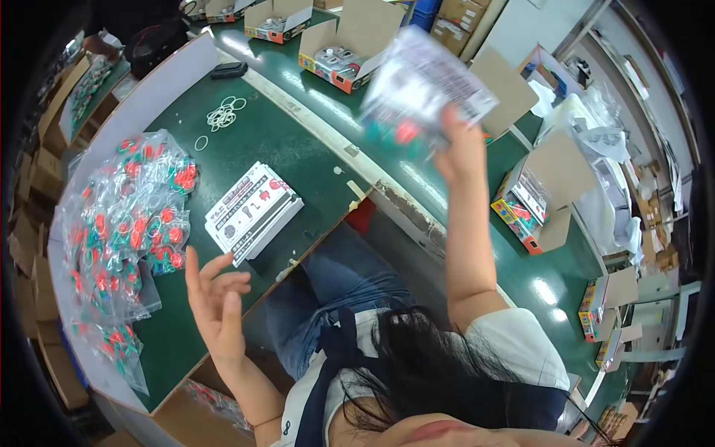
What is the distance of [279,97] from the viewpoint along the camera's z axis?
436 millimetres

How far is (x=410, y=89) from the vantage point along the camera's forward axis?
0.632 ft

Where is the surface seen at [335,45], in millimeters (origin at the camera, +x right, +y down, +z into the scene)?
(-57, -475, 479)

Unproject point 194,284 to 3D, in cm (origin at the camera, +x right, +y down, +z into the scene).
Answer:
(-15.7, 6.0, 17.5)

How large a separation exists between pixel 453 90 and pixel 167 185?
1.647 ft

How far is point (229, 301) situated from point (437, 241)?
34.8 cm

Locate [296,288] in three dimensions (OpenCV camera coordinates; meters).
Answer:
(-0.182, 0.201, 0.654)

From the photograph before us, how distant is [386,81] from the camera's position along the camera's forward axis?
0.592 feet

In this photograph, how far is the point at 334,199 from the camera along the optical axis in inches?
15.45

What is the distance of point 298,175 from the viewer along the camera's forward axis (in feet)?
1.31

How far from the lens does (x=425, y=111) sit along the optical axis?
0.697ft

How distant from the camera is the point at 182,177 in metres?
0.36

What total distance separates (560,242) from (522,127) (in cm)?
38.0

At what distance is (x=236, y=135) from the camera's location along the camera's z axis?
1.359 feet

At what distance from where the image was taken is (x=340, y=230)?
0.60 m
